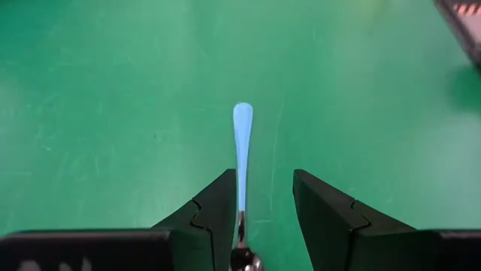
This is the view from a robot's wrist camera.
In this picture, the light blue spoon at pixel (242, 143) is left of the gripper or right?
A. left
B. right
A. left
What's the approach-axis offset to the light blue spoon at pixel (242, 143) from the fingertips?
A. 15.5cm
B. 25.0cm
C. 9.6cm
C. 9.6cm
